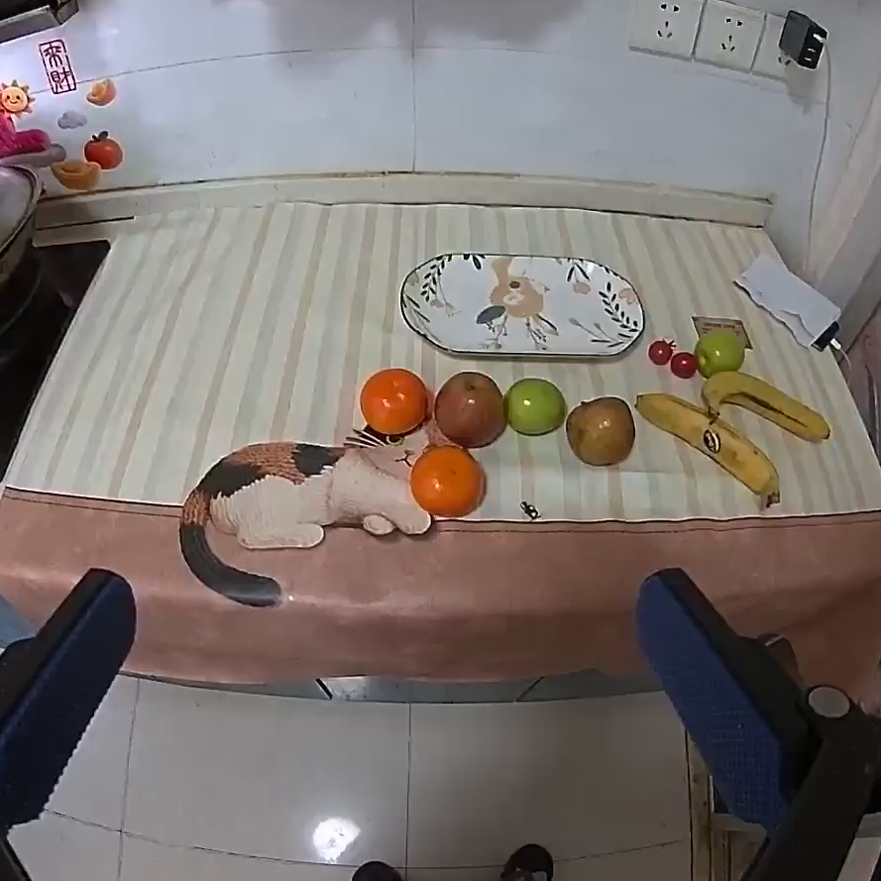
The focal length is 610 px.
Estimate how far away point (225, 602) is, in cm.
49.6
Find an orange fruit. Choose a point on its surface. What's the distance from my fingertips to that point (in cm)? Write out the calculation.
Where the fingertips would meet: pixel (383, 553), depth ~ 13.1 cm
Orange fruit: pixel (448, 480), depth ~ 51.5 cm
Ahead = object depth - fingertip depth = 51.5 - 13.1 = 38.4 cm
Right of the fingertips ~ 5.5 cm
Down from the fingertips ~ 3.8 cm
Straight-line distance = sqrt(ahead**2 + right**2 + down**2) = sqrt(38.4**2 + 5.5**2 + 3.8**2) = 39.0 cm
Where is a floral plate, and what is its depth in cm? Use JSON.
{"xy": [476, 305], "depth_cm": 69.0}
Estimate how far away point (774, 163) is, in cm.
71.8
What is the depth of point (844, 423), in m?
0.576
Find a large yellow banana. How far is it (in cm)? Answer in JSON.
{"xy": [668, 412], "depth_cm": 57.3}
